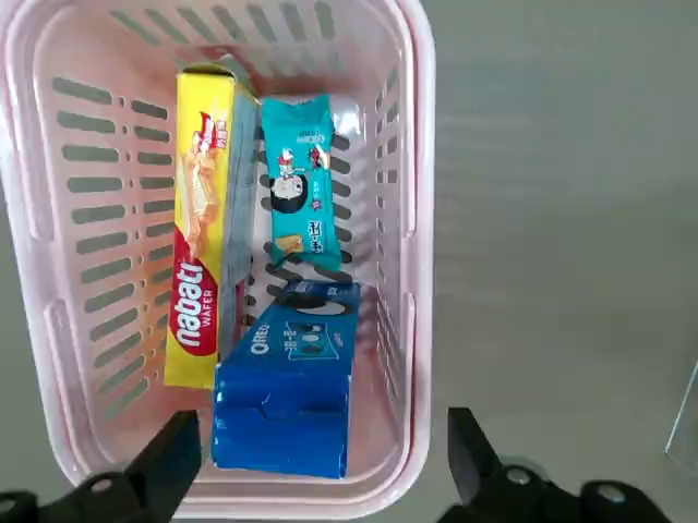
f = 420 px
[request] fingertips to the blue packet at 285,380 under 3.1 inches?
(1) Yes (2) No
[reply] 1
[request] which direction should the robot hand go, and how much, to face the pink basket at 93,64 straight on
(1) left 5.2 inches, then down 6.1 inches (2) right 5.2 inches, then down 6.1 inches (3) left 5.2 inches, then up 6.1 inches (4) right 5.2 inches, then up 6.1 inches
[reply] 3
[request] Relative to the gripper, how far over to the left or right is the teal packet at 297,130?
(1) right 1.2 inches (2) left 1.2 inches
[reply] 2
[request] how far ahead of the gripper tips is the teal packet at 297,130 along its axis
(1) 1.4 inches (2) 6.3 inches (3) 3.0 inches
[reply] 2
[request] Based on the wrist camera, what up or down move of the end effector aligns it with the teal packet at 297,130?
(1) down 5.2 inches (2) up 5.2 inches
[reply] 2
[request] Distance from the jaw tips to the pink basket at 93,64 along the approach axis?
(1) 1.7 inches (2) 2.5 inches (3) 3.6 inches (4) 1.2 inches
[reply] 3
